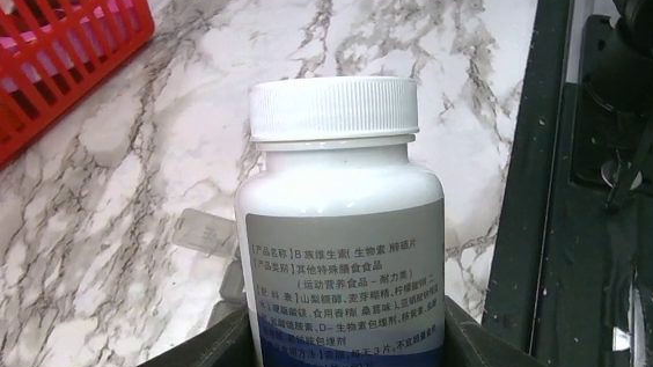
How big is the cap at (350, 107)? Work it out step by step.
True size ~ 3.6 cm
Edges: (250, 112), (416, 104)
Apparent size = sqrt((416 - 250)**2 + (112 - 104)**2) = 166 px
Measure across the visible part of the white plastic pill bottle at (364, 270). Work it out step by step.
True size ~ 4.5 cm
Edges: (245, 273), (443, 269)
Apparent size = sqrt((443 - 245)**2 + (273 - 269)**2) = 198 px
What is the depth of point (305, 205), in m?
0.089
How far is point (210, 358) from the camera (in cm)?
9.3
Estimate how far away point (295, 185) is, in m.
0.091
